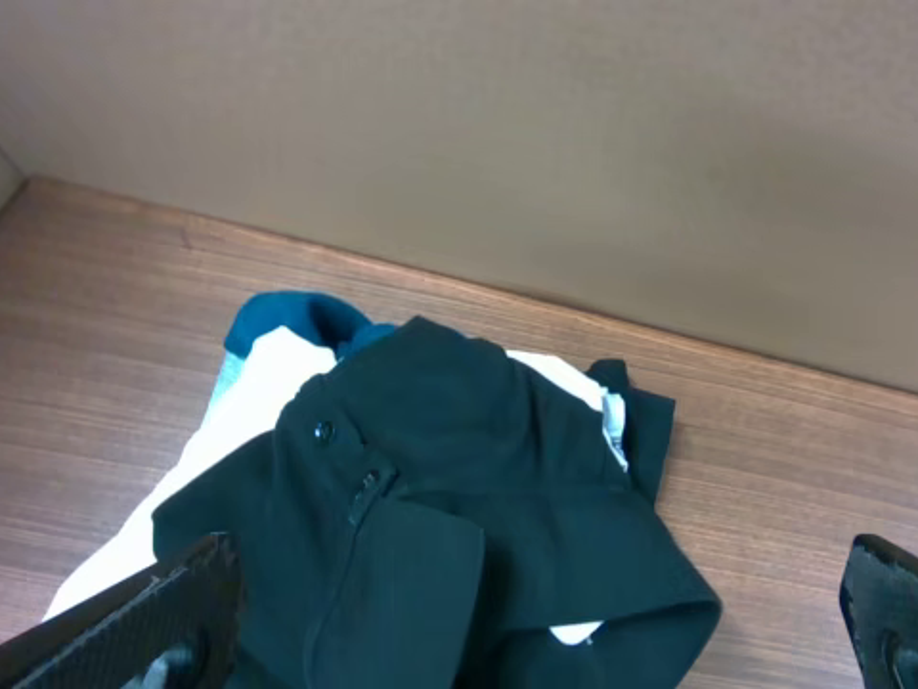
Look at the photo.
Distance from the claw tips to the black garment at (431,477) is estimated at 20 cm.
